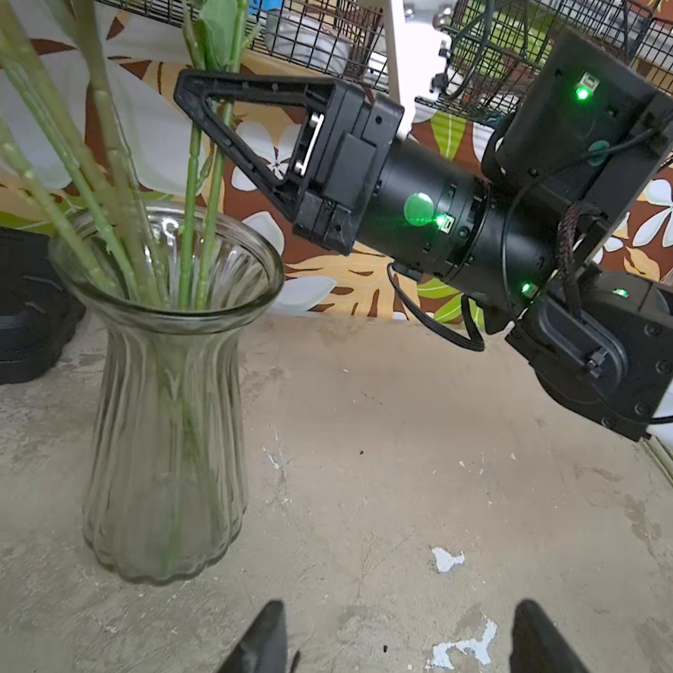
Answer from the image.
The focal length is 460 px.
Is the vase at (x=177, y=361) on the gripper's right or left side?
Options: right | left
left
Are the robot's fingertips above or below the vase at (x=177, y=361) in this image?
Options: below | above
below
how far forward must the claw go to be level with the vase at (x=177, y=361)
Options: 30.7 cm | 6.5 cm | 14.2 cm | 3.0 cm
14.2 cm
